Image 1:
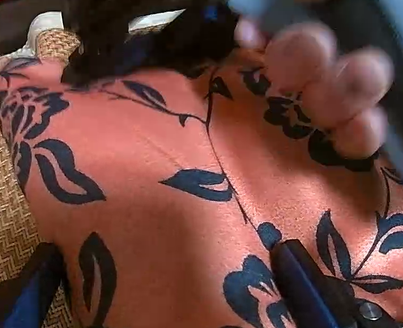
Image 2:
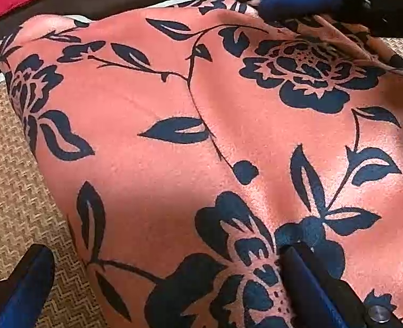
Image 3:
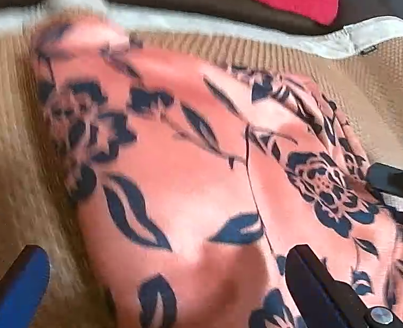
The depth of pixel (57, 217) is 19.5 centimetres.
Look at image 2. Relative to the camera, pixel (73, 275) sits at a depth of 16.6 centimetres.
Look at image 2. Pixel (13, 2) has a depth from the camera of 29.6 centimetres.
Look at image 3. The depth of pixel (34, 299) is 9.1 centimetres.
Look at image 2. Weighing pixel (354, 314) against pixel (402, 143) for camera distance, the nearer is pixel (354, 314).
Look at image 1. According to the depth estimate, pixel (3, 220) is 15.4 centimetres from the camera.
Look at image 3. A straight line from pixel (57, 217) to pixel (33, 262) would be 10.6 centimetres long.
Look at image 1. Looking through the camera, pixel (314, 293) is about 8.3 centimetres away.
